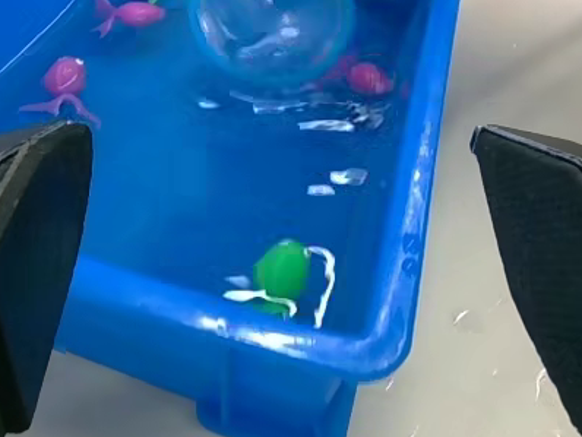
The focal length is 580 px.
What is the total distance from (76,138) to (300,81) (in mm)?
184

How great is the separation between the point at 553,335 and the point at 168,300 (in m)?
0.081

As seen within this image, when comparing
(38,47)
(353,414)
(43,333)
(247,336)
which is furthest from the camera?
(38,47)

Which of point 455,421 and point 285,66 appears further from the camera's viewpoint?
point 285,66

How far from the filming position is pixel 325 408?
16.0cm

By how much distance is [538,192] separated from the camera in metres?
0.083

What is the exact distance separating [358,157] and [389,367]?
0.440 ft

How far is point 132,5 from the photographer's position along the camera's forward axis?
28.9 centimetres

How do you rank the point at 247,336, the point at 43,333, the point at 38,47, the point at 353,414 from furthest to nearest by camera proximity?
the point at 38,47 → the point at 353,414 → the point at 247,336 → the point at 43,333

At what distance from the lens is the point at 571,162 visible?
77mm

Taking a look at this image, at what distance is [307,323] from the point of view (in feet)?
0.656

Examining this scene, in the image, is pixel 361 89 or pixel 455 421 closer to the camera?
pixel 455 421

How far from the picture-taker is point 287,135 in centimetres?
25.1

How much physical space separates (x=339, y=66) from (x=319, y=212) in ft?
0.297

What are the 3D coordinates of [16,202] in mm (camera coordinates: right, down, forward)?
(-31, -2, 63)

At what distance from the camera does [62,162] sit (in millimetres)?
78

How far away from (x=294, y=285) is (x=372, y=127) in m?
0.092

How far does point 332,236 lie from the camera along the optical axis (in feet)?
0.723

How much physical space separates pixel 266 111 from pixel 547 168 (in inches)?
7.36

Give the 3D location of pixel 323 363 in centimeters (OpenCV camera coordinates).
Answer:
(0.7, 3.1, 12.6)

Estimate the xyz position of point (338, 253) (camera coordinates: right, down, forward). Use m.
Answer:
(0.017, 0.013, 0.216)

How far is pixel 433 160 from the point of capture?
0.169 metres

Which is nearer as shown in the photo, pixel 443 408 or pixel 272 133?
pixel 443 408
